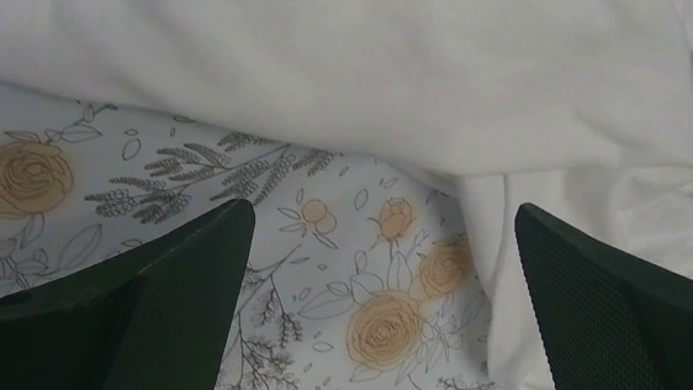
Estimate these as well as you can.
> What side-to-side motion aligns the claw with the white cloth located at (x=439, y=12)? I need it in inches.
0.8 inches to the right
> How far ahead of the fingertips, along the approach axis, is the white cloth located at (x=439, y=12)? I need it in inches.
Approx. 2.3 inches
